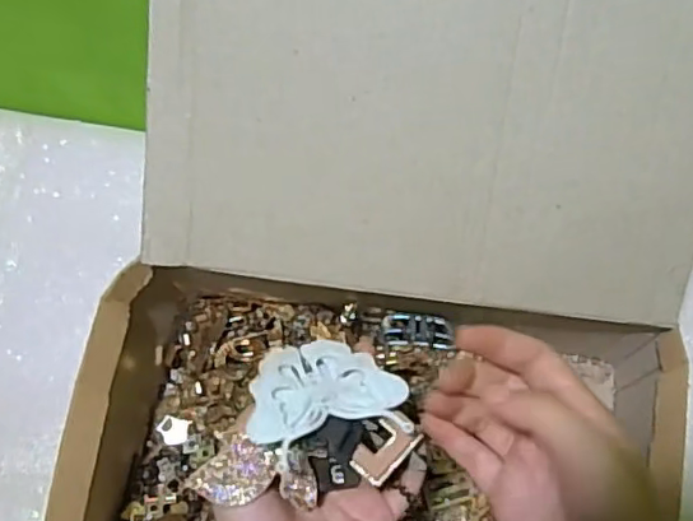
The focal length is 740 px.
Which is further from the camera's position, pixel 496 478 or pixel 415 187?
pixel 415 187

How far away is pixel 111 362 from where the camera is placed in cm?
43.6

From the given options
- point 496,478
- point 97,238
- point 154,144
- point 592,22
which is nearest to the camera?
point 496,478

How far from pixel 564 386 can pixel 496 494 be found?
0.06 metres

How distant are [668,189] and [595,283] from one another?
0.213ft

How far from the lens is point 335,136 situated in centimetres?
42.0

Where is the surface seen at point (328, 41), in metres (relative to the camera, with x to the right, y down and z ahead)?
(-0.009, -0.118, 0.407)

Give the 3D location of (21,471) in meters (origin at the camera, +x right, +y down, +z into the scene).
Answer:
(-0.218, 0.143, 0.506)

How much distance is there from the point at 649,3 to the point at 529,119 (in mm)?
81

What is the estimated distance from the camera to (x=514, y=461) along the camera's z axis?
326mm

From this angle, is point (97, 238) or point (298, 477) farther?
point (97, 238)

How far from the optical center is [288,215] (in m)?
0.43

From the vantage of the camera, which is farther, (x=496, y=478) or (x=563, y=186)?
(x=563, y=186)

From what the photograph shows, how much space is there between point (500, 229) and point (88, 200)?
333 mm

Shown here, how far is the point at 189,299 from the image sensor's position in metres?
0.53

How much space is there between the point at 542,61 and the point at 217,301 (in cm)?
27.2

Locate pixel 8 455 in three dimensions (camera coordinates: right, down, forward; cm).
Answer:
(-22.9, 13.3, 51.1)

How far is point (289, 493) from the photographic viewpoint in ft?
1.16

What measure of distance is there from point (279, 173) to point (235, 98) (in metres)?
0.05

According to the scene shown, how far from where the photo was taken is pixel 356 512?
1.226ft

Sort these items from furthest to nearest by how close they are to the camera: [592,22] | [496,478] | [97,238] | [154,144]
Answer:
[97,238], [154,144], [592,22], [496,478]

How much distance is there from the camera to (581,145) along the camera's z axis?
403 mm

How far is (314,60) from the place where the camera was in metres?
0.41
